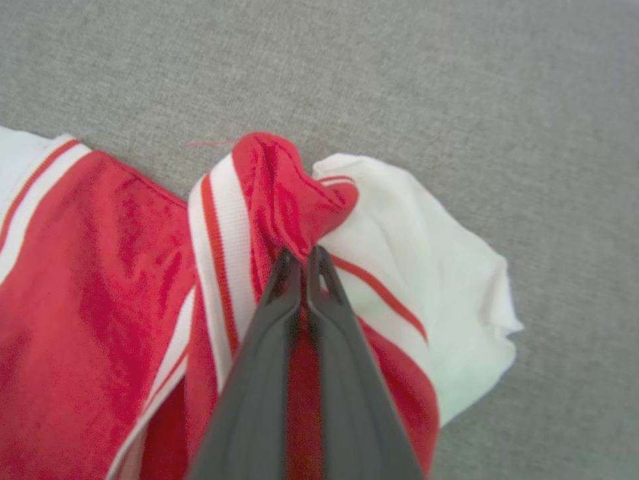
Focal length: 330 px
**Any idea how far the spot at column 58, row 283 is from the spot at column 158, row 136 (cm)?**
6.5cm

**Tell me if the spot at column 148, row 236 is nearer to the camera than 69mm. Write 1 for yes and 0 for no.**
0

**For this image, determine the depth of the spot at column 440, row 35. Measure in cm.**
15.2cm

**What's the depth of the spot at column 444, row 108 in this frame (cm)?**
14.2cm

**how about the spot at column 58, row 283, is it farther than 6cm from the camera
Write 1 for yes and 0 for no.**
1

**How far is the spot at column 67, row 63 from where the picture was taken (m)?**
0.127m

